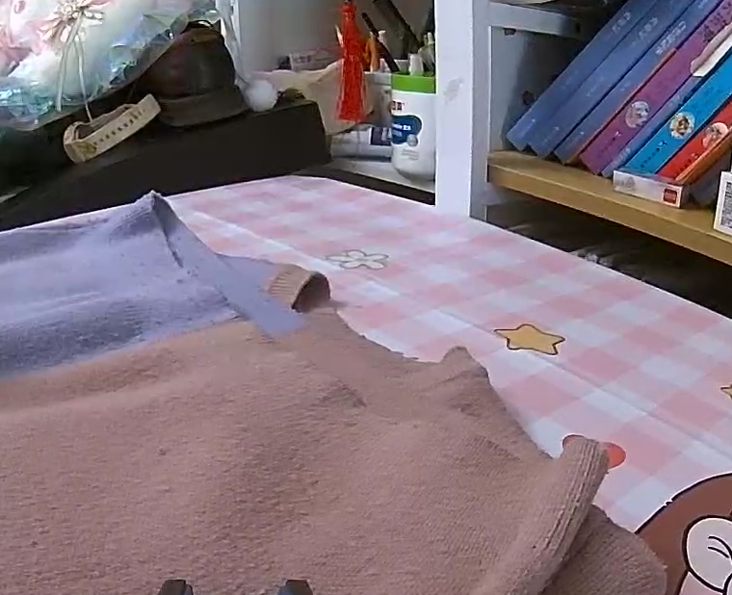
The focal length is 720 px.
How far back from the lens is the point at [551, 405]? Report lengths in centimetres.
about 29.1 cm
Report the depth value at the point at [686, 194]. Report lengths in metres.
about 0.487 m
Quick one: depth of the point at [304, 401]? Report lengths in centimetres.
about 20.0 cm
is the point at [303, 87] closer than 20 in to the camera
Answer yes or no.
no
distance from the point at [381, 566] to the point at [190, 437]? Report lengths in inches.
about 2.5 in
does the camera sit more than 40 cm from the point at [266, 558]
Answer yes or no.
no
